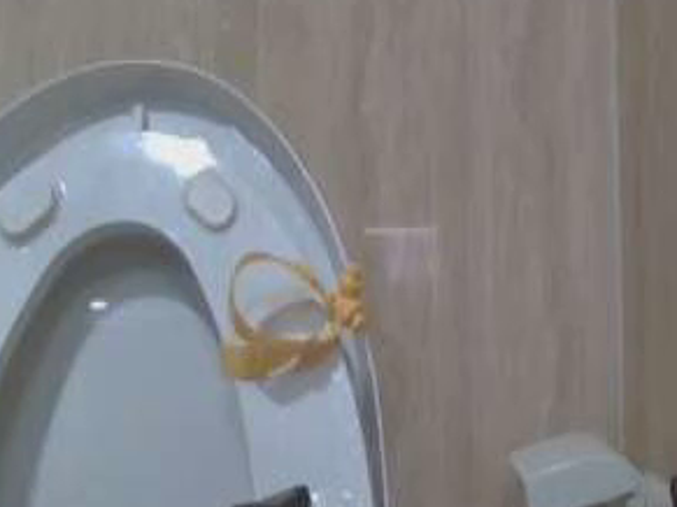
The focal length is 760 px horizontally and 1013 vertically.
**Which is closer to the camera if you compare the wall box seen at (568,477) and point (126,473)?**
point (126,473)

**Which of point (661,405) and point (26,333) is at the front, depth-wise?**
point (26,333)

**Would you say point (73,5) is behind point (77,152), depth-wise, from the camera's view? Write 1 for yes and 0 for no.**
1

